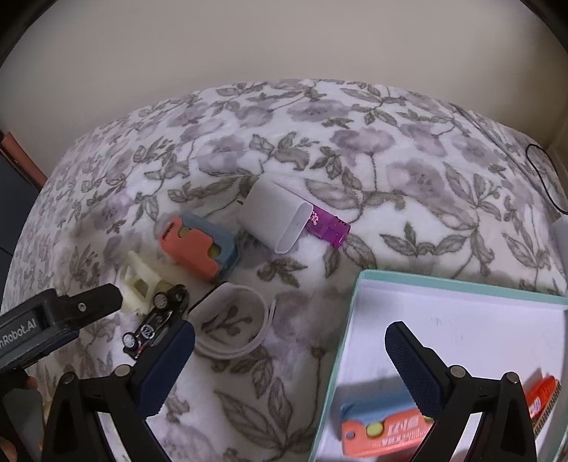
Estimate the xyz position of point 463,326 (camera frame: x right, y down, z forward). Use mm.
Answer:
(134, 67, 121)

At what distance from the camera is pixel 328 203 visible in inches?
7.25

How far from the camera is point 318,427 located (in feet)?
0.295

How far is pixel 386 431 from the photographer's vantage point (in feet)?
0.277

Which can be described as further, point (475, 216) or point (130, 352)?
point (475, 216)

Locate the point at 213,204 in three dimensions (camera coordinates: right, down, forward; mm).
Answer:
(-66, -26, 209)

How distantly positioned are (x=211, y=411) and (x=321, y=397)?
82 mm

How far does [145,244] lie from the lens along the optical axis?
20.4 cm

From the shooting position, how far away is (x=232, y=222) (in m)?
0.197

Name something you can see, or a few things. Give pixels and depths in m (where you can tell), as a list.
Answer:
- teal box (470,320): 0.122 m
- clip (140,286): 0.156 m
- white band (239,320)
- black cable (541,179)

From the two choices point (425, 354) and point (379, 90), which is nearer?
point (425, 354)

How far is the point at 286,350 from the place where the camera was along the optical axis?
14.1 centimetres

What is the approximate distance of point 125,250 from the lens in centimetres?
20.5

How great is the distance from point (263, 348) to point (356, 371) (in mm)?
66

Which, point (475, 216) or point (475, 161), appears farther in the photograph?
point (475, 161)

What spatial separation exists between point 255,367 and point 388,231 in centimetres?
14.4

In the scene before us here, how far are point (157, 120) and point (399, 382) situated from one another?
0.486m

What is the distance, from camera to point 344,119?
9.69 inches
